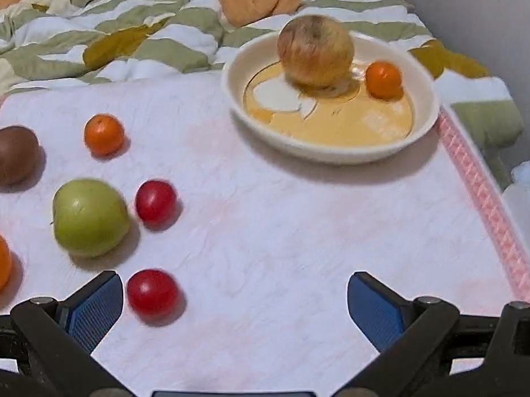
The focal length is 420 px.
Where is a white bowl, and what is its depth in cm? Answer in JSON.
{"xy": [259, 53], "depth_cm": 42.0}
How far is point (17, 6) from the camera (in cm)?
94.5
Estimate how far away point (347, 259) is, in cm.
27.8
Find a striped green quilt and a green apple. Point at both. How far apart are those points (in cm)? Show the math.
Striped green quilt: at (102, 18), depth ≈ 96.3 cm
Green apple: at (90, 214), depth ≈ 26.1 cm
Difference across the image ≈ 48.7 cm
Depth difference = 96.3 − 26.1 = 70.2 cm
Distance = √(difference across the image² + depth difference²) = √(48.7² + 70.2²) = 85.4 cm
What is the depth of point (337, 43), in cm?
36.3
